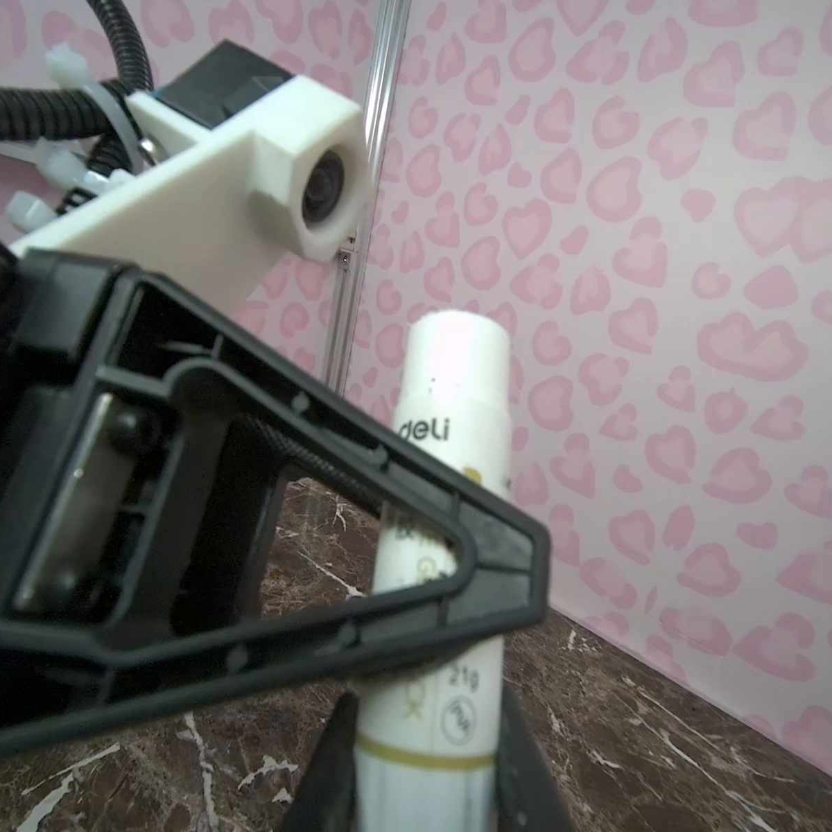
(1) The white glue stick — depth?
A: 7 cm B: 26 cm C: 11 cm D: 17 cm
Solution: A
